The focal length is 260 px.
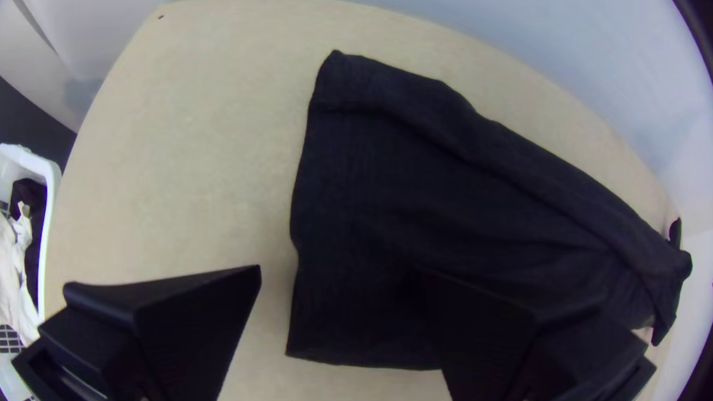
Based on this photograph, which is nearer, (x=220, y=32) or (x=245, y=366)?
(x=245, y=366)

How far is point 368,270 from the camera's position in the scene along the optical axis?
0.421 ft

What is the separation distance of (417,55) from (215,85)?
152mm

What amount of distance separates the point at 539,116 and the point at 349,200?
0.19 metres

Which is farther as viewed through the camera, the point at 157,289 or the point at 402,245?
the point at 402,245

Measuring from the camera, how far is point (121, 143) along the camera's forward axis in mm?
135

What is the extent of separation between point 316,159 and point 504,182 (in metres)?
0.12

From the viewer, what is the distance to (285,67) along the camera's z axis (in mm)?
163

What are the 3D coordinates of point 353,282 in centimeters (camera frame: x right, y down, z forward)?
(-0.1, 4.0, 12.6)

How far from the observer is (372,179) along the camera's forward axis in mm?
139

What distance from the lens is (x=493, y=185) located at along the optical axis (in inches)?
5.78

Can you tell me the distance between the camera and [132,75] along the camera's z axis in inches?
5.83

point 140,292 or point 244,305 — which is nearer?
point 140,292

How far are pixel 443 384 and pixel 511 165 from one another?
0.14 metres

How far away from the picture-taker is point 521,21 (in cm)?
18.3

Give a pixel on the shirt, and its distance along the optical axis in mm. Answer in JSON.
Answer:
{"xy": [415, 194], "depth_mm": 139}

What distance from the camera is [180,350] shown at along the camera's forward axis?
0.05 metres

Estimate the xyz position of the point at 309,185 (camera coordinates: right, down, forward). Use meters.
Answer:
(-0.025, -0.008, 0.139)
